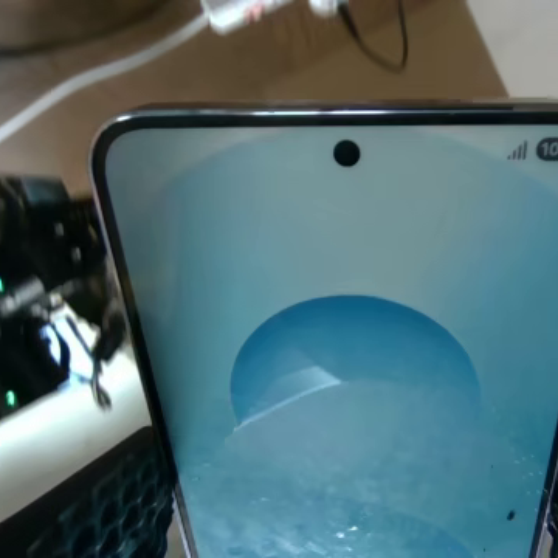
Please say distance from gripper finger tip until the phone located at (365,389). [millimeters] 22 mm
